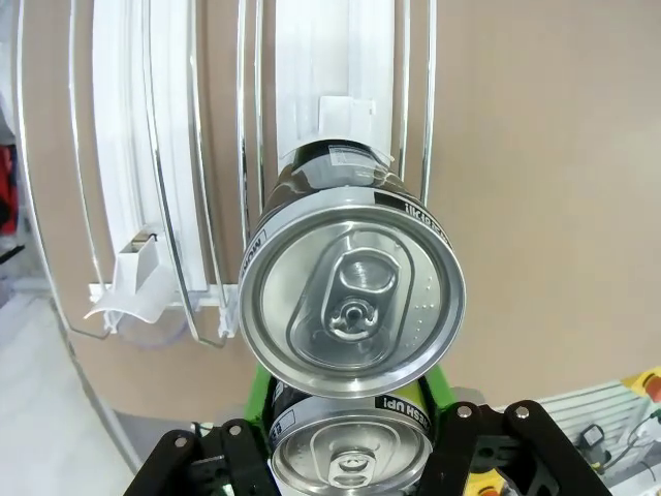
What's the camera-distance offset of the point at (x=190, y=277) beyond the point at (x=376, y=30)? about 0.056 metres
quick q: the point at (x=402, y=455) farther from cam than the point at (x=444, y=469)? Yes or no? yes
From the camera's viewpoint, is the point at (x=358, y=218) closer in than the point at (x=160, y=399)? Yes or no? yes
Tell me how far into the scene the point at (x=170, y=88) sits, measured from the camera. about 0.184 metres
